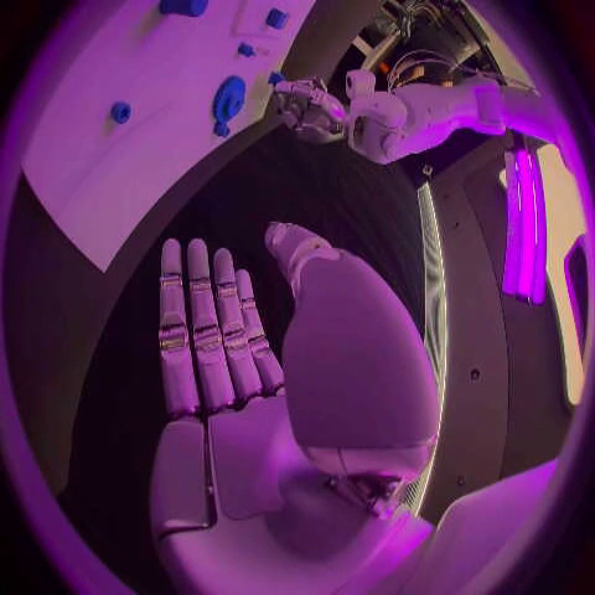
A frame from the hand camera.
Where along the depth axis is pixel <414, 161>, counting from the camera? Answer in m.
around 2.018 metres
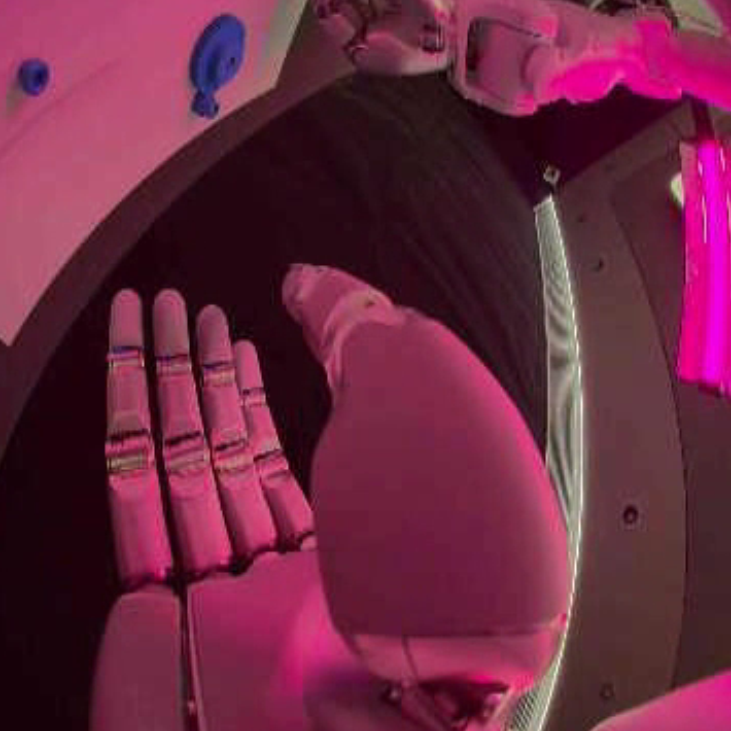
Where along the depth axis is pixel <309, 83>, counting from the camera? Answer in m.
around 0.412 metres
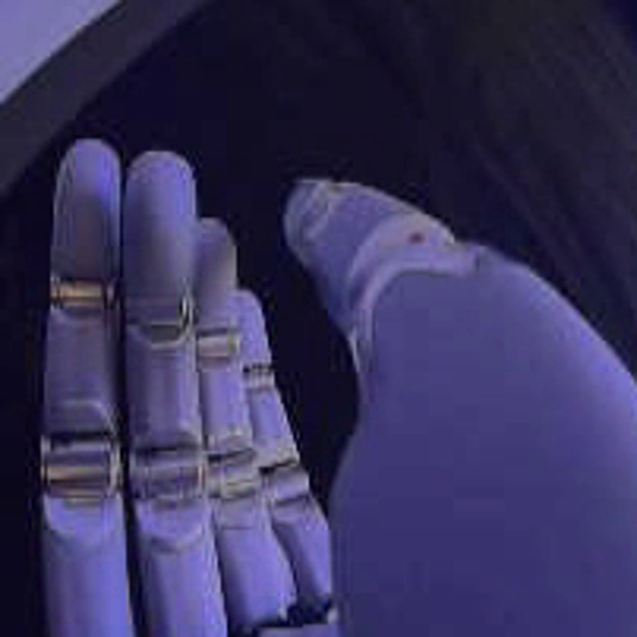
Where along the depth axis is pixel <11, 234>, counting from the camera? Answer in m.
around 0.263 metres
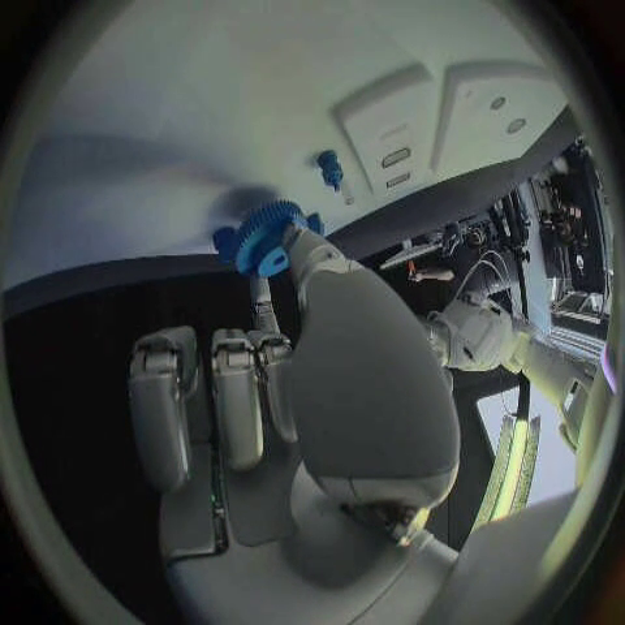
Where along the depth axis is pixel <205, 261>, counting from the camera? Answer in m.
around 0.203 metres
